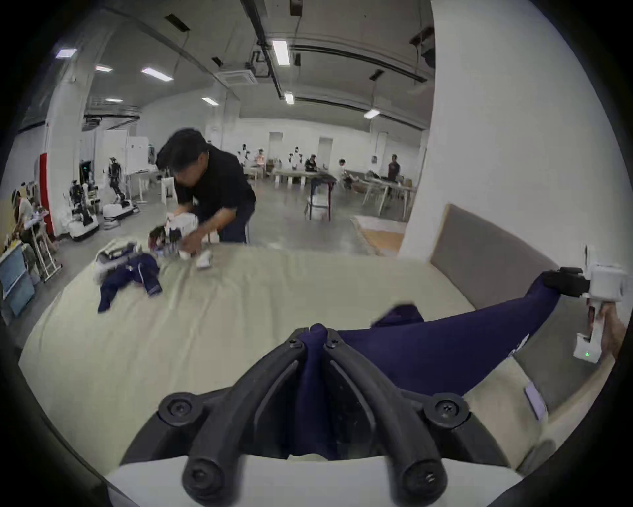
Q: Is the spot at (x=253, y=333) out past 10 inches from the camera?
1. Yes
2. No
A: 1
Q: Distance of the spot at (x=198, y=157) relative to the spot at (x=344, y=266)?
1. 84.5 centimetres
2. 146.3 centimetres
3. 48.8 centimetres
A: 1
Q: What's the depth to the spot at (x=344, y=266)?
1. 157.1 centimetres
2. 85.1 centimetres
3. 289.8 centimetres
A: 2
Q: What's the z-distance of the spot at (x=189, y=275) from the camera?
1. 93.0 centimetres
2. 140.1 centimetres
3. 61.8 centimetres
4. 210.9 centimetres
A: 3
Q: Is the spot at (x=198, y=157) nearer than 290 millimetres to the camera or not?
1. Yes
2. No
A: 2
